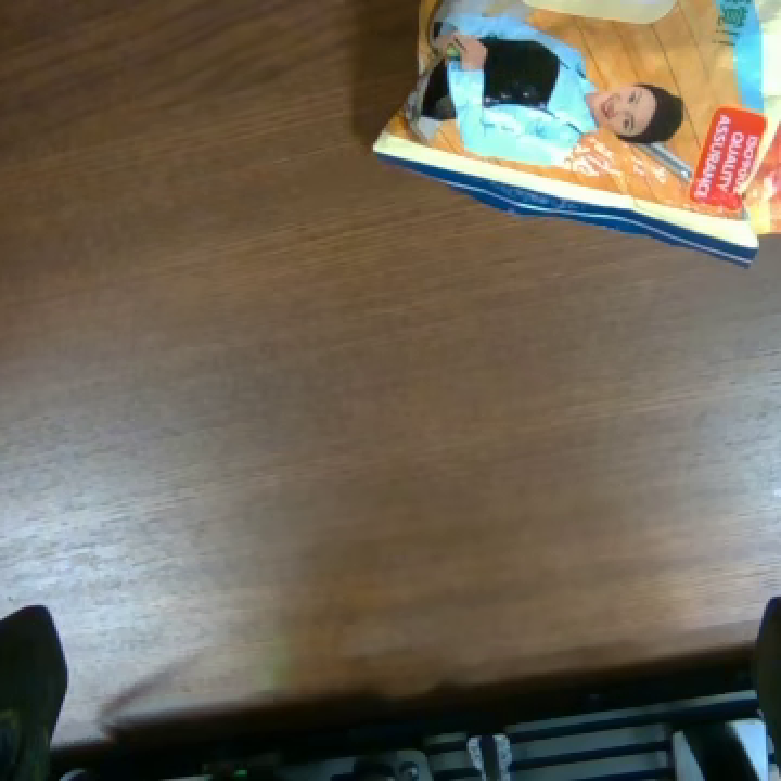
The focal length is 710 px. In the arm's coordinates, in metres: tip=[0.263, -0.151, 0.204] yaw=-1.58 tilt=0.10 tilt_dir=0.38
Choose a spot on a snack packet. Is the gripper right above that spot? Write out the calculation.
Snack packet: at (593, 118)
Spot straight below the gripper: (433, 292)
Error right in the image: about 0.048 m
Error up in the image: about 0.069 m
Image right, in the arm's axes = (cos(yaw), sin(yaw)) = (cos(-1.58), sin(-1.58)) = (-0.009, -1.000)
Image up, in the arm's axes = (-sin(yaw), cos(yaw)) = (1.000, -0.009)
Move = error right * image right + error up * image up = 0.048 * (-0.009, -1.000) + 0.069 * (1.000, -0.009) = (0.069, -0.049) m
New position = tip + move = (0.263, -0.151) + (0.069, -0.049) = (0.332, -0.200) m
Length of the move = sqrt(0.069^2 + (-0.049)^2) = 0.085 m
Lined up (within 0.02 m)? 0.085 >= 0.02, so no
